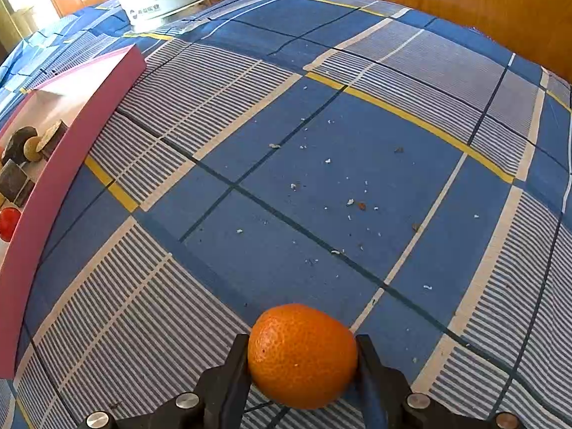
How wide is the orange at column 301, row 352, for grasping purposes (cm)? Something like 3.8 centimeters.
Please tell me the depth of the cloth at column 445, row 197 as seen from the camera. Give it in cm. About 15.5 centimeters from the camera.
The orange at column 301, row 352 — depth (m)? It's roughly 0.094 meters from the lens.
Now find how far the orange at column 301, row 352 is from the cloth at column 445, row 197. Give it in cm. Around 11.9 centimeters.
